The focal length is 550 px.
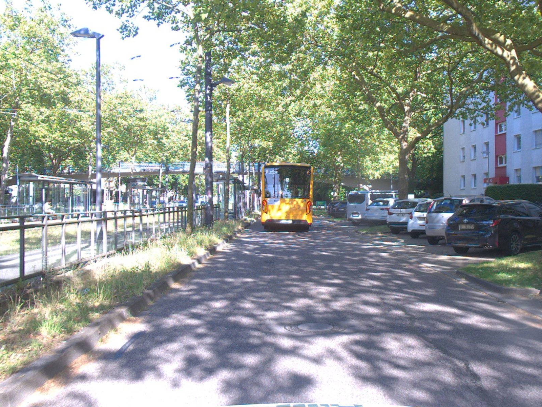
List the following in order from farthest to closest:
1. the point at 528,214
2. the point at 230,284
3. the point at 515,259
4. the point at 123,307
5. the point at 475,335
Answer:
the point at 528,214 → the point at 515,259 → the point at 230,284 → the point at 123,307 → the point at 475,335

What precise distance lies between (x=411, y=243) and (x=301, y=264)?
6.89 m

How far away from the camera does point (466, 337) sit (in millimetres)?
6054

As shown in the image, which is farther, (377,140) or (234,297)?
(377,140)

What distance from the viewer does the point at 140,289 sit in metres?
8.12

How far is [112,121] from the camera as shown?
150 feet

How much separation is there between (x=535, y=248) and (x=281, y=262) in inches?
261

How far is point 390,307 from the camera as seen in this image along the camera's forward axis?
782 cm

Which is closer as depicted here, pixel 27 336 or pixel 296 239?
pixel 27 336

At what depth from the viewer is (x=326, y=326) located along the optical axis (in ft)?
21.8

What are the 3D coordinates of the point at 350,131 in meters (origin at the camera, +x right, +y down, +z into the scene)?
(6.01, -5.20, 41.05)

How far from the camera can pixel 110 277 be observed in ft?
28.3

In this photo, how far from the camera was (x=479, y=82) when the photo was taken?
30.1 metres

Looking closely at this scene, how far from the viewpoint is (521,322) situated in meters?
6.81

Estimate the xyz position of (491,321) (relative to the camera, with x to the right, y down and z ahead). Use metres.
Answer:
(2.79, 1.42, 6.86)

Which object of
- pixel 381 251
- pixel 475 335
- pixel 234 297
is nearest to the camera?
pixel 475 335

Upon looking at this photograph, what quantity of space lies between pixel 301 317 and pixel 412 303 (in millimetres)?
2031

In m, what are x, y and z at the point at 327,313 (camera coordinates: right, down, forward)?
(0.76, 1.41, 7.35)

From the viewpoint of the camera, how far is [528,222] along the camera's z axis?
14757mm

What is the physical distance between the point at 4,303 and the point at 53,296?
0.68 meters

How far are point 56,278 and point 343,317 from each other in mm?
4458

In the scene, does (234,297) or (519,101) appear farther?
(519,101)

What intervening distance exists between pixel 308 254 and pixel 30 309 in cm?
929
